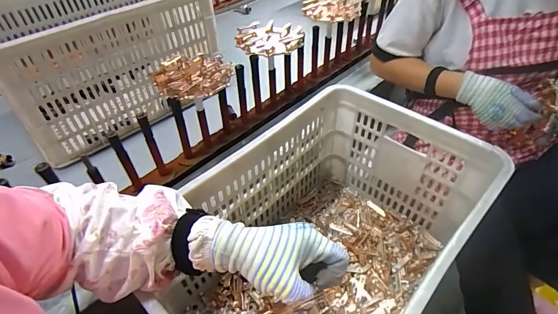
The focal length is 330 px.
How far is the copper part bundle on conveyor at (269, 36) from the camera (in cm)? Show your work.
Edge pixels: (235, 42), (304, 34)
Physical size: about 14.7 cm
Size in pixels = sqrt((304 - 235)^2 + (42 - 34)^2) = 69 px
Distance from the camera = focal length * physical size / size in pixels = 330 * 14.7 / 69 = 70.3 cm
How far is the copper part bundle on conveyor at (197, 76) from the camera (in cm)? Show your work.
Edge pixels: (149, 76), (234, 71)
Physical size: about 15.2 cm
Size in pixels = sqrt((234 - 149)^2 + (76 - 71)^2) = 85 px
Distance from the camera = focal length * physical size / size in pixels = 330 * 15.2 / 85 = 59.0 cm
